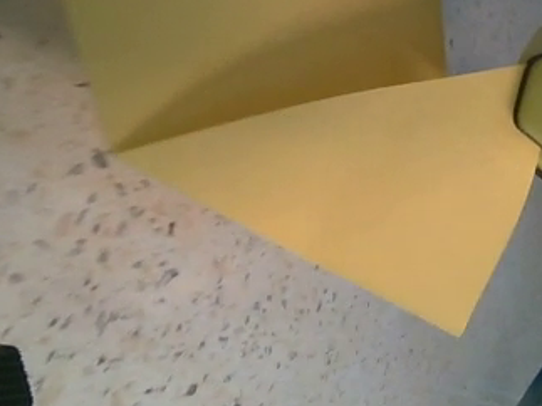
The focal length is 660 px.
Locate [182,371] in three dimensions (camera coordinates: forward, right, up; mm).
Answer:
(175, -23, -43)

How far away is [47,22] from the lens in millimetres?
118

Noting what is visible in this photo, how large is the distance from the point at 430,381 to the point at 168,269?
0.229 meters

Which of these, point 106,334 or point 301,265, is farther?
point 301,265

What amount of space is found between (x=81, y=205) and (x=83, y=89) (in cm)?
2.4

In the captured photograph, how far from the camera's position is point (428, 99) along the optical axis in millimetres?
133

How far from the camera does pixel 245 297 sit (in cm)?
19.1

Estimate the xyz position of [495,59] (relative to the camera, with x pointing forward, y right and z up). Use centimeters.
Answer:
(33.1, 11.8, 7.5)

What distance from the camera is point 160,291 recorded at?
16.1 centimetres

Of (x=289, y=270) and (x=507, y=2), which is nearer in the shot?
(x=289, y=270)

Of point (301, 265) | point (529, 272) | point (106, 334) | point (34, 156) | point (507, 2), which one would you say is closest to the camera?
point (34, 156)

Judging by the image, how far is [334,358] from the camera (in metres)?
0.248

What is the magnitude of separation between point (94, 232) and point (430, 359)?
0.245 m

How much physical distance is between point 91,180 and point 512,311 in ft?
1.351

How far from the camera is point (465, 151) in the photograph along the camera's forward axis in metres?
0.143

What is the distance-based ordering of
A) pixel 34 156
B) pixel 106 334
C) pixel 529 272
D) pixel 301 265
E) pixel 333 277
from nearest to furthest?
1. pixel 34 156
2. pixel 106 334
3. pixel 301 265
4. pixel 333 277
5. pixel 529 272

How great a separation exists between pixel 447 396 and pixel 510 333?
0.431 feet

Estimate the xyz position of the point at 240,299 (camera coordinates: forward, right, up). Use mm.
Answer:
(189, -8, -27)

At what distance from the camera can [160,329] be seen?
16.3 centimetres

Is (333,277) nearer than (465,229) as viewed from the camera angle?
No

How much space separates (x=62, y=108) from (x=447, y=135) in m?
0.079

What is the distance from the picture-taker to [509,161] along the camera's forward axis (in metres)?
0.148

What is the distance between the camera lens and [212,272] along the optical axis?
17.6cm
